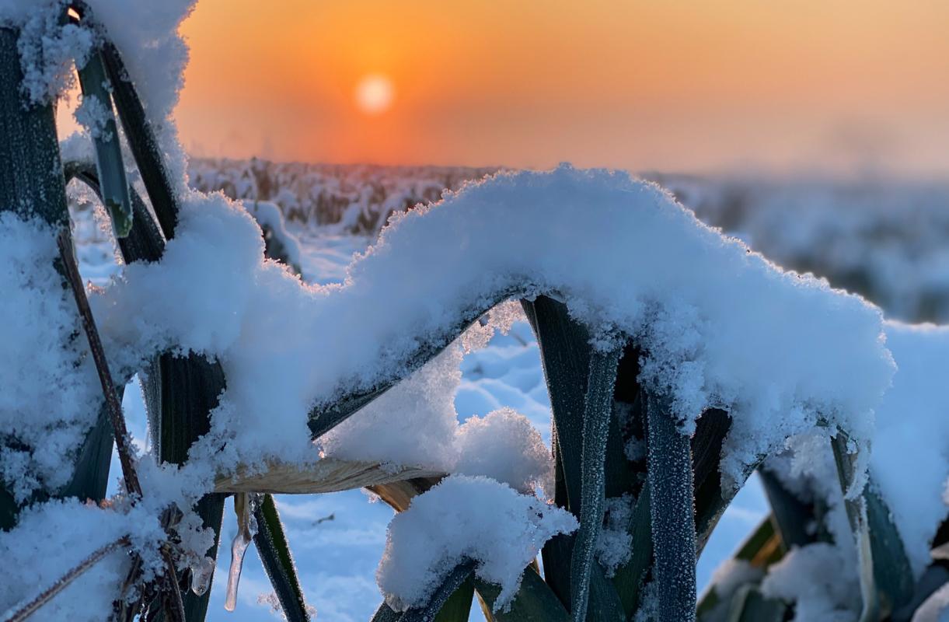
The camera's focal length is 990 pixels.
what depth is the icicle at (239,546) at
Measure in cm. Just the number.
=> 62.5
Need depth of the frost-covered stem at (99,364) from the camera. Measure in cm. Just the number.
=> 51.8
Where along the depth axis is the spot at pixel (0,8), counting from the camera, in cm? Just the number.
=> 50.2
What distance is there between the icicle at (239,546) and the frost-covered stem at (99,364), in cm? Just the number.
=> 16.8
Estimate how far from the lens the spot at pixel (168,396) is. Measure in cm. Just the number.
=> 57.4
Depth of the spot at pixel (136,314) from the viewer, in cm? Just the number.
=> 55.0
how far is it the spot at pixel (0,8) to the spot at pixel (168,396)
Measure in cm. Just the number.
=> 22.5
